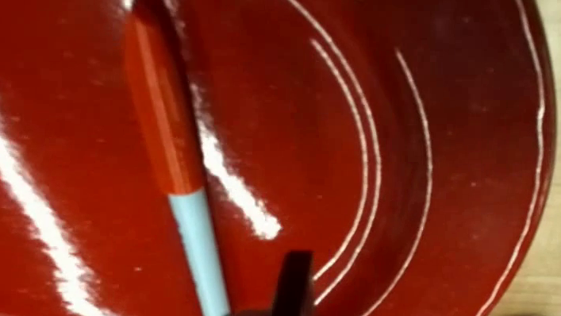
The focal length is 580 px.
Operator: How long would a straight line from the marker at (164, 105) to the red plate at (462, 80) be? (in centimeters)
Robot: 7.7 centimetres
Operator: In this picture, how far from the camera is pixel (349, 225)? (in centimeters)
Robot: 19.1 centimetres
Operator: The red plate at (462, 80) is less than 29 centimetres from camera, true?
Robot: yep
